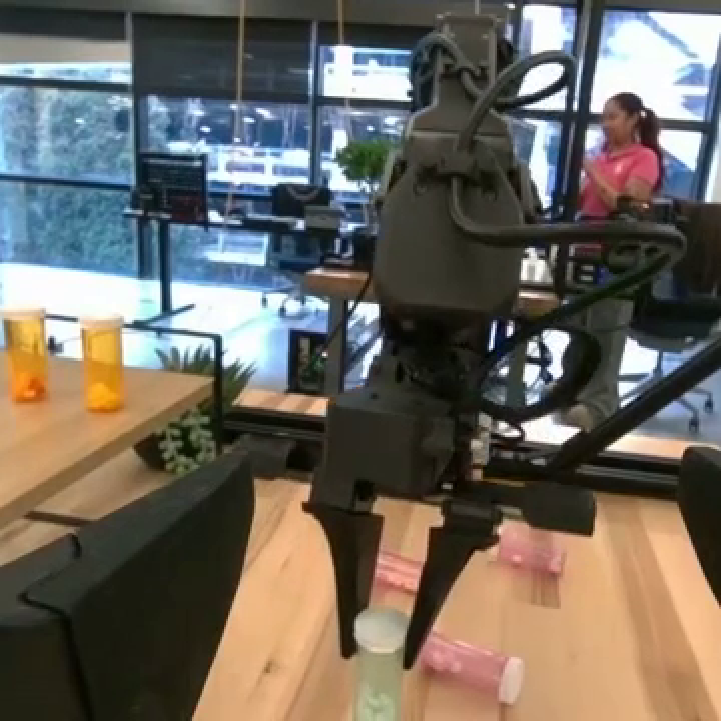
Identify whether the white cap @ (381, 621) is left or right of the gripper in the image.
left

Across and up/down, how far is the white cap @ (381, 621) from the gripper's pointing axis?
Left 0.023 metres and down 0.168 metres.

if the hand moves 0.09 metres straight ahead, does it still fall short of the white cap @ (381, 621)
Yep.

